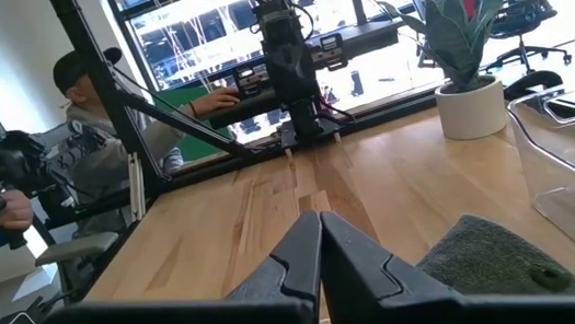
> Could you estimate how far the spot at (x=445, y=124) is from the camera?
58.5 centimetres.
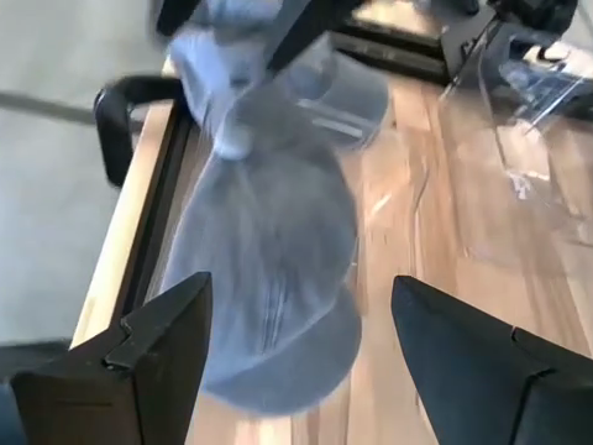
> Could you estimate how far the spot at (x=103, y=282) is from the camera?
29.5 centimetres.
